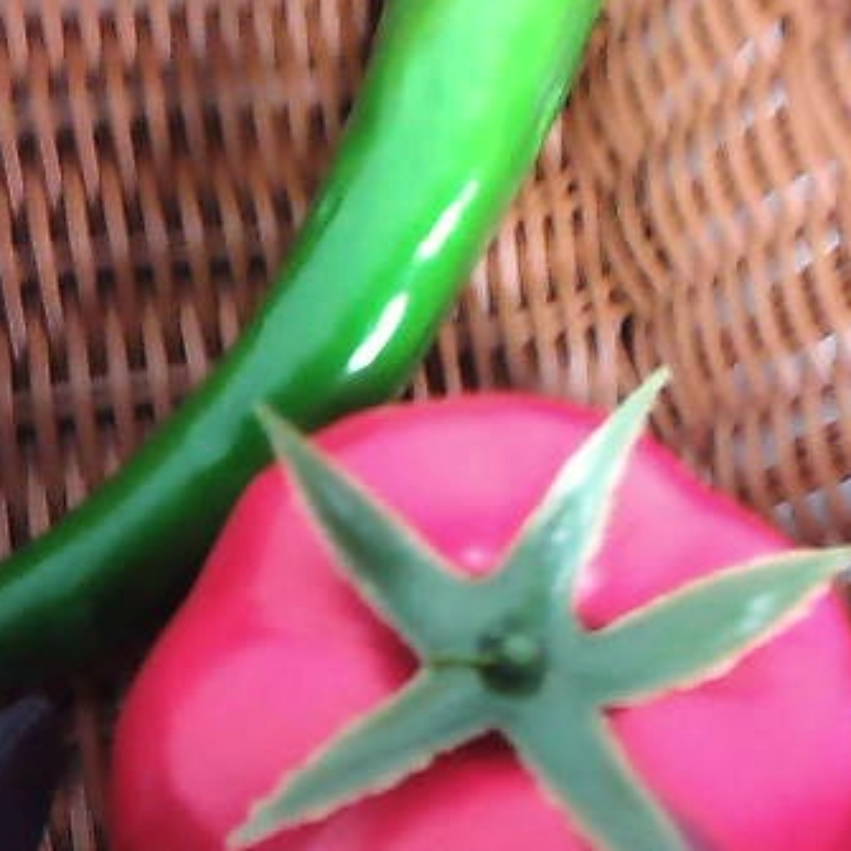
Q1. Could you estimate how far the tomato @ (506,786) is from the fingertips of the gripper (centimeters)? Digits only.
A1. 3

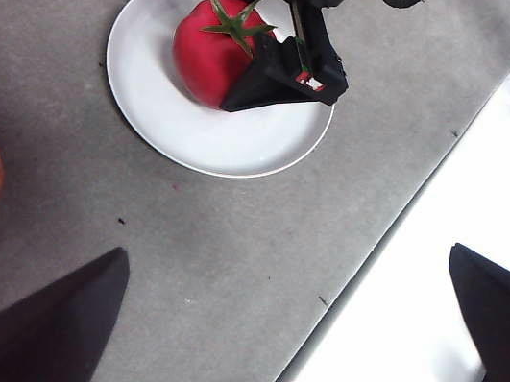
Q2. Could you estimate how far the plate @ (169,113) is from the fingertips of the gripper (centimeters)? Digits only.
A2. 24

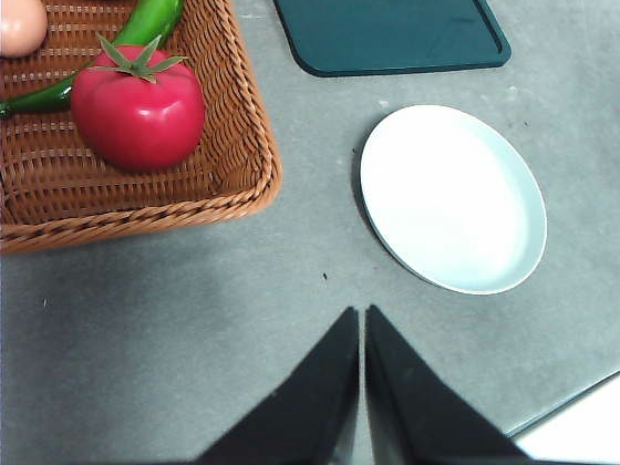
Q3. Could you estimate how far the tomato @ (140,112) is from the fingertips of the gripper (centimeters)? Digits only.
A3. 23

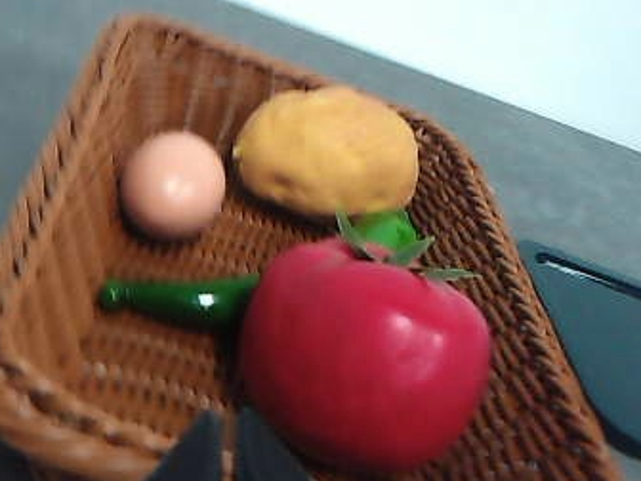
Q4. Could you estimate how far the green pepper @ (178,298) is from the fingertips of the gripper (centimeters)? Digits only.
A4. 19

